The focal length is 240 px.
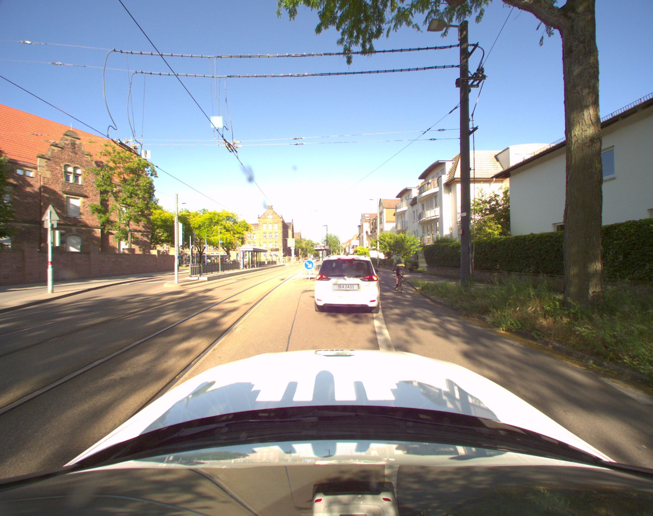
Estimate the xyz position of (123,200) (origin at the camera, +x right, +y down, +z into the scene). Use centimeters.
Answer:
(-2646, -703, 3119)

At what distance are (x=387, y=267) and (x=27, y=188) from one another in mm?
42640

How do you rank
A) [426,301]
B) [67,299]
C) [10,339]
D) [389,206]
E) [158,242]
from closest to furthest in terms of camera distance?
1. [10,339]
2. [426,301]
3. [67,299]
4. [389,206]
5. [158,242]

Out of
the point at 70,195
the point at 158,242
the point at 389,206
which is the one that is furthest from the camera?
the point at 158,242

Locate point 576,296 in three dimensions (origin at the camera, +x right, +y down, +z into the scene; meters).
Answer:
(4.62, 0.75, 4.60)

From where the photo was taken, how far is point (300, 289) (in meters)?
12.1

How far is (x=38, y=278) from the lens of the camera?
16.0m

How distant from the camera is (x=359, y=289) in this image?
248 inches

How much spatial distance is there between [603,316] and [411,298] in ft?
19.0

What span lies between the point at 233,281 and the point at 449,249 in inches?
576

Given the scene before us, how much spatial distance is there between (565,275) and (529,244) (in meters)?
5.92

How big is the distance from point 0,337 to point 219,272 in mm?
19373

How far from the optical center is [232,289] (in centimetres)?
1253

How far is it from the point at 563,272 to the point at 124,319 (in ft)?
33.8

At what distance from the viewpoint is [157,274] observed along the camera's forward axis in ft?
83.4

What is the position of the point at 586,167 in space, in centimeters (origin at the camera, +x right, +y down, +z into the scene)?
(466, -159, 445)

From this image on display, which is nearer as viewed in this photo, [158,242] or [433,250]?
[433,250]

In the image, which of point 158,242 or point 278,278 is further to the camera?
point 158,242

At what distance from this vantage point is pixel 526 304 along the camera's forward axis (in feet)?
16.9

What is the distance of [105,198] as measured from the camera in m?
30.4

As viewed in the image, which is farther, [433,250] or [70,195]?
[70,195]

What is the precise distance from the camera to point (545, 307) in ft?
15.6

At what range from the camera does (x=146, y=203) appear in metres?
33.7
